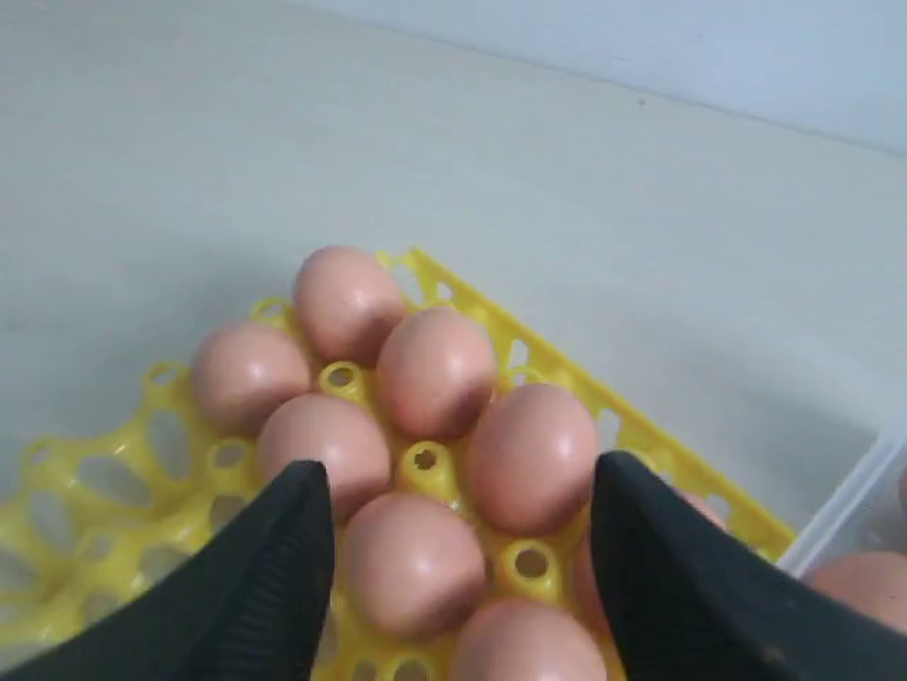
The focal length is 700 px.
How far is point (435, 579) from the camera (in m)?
0.191
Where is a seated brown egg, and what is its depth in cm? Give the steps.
Location: (530, 453)
Opposite edges: (514, 534), (546, 385)
Size in the image = √((546 - 514)² + (534 - 385)²) = 152 px
True size ≈ 4.7 cm
Depth = focal length × true size / size in the image = 700 × 4.7 / 152 = 21.6 cm
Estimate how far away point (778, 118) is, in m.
0.424
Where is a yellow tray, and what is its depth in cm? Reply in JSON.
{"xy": [84, 495], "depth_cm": 24.4}
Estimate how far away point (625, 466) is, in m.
0.109
